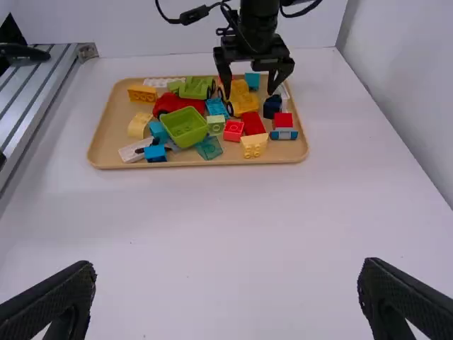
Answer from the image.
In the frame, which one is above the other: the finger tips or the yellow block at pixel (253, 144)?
In the frame, the yellow block at pixel (253, 144) is above the finger tips.
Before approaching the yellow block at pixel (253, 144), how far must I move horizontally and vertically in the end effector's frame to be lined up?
Move 41 millimetres to the right and 84 millimetres down.
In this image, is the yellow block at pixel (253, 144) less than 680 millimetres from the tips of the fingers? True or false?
True.
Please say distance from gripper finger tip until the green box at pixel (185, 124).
424 millimetres, roughly.
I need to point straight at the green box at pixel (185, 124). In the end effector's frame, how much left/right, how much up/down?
The in-plane displacement from the gripper axis to the green box at pixel (185, 124) amounts to 78 millimetres to the left and 65 millimetres down.
